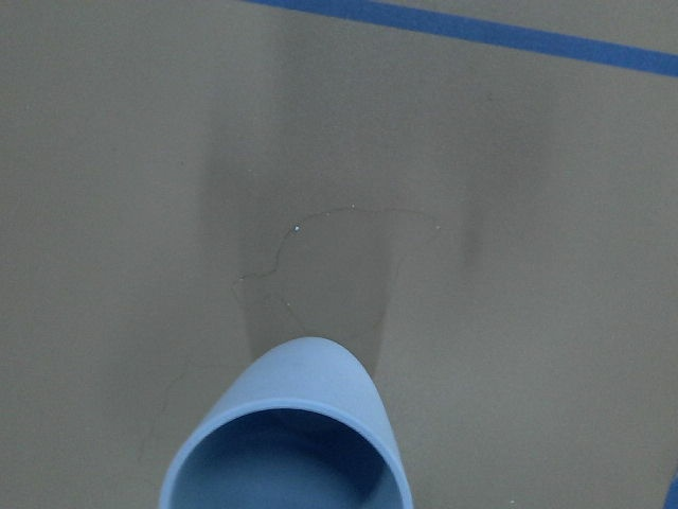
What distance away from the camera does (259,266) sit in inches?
9.85

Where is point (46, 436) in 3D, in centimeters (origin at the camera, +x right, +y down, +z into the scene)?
(-15.9, 10.0, 26.4)

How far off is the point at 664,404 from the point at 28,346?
339 mm

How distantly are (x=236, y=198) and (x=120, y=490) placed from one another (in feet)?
0.571

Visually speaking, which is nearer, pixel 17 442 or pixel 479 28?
pixel 479 28

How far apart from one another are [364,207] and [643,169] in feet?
0.457

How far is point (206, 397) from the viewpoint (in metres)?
0.260

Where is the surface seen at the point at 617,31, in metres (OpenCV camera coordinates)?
(0.133, -0.106, 0.233)

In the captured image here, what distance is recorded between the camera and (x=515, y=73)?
0.236 metres

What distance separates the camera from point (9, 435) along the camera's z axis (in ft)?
0.867

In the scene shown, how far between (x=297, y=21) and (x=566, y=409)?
241 millimetres

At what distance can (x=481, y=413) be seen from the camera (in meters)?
0.260

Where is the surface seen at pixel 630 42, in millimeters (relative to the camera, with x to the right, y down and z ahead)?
(140, -101, 234)

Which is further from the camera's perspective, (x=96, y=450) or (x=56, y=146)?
(x=96, y=450)

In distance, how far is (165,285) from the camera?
9.92 inches

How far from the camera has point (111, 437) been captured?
264 millimetres

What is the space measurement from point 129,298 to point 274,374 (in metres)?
0.125

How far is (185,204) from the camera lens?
246mm

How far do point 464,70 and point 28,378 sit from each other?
27.5cm

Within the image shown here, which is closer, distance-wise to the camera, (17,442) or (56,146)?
(56,146)

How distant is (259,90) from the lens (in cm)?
23.8
